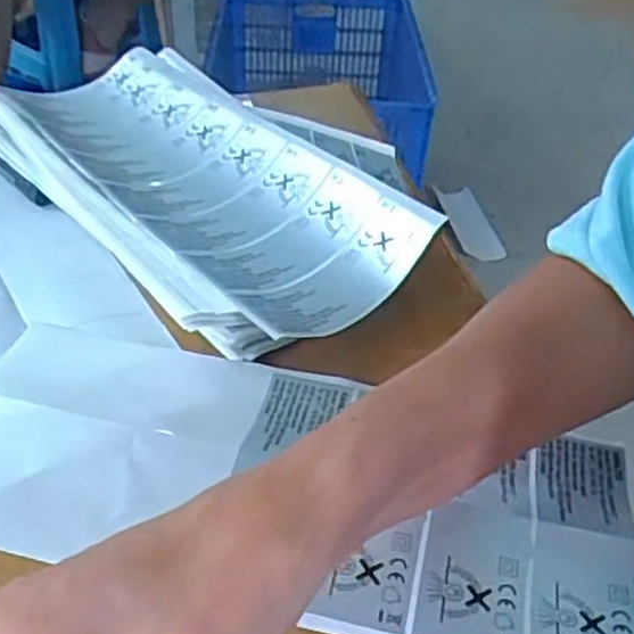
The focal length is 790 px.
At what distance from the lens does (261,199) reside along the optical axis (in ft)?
1.540

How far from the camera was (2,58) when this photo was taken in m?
2.097

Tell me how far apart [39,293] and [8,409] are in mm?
103

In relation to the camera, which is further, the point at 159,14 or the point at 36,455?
the point at 159,14

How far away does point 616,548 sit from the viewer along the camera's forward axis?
316 millimetres

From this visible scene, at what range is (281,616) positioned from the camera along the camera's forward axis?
0.620ft

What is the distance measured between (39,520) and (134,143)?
0.936 feet

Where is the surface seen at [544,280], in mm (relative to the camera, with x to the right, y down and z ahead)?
(92, -15, 322)

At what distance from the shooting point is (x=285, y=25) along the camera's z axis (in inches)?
90.18

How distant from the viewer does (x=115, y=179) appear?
473mm

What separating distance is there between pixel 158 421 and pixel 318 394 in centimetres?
7.7

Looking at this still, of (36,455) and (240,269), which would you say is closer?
(36,455)

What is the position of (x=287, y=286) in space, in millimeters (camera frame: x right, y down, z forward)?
(-16, -16, 412)

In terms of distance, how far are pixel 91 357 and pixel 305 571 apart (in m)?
0.221

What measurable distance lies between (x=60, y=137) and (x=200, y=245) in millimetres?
142

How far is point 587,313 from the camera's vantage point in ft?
1.016

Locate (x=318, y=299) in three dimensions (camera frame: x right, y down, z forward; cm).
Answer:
(0.1, -0.9, 40.6)

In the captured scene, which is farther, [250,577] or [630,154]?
[630,154]

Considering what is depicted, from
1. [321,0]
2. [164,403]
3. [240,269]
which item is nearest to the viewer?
[164,403]

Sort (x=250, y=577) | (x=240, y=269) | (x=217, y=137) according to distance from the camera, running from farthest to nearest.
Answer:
1. (x=217, y=137)
2. (x=240, y=269)
3. (x=250, y=577)

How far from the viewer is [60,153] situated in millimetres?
481

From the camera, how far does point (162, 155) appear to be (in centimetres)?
51.3

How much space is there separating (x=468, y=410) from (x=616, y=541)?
11.3 centimetres
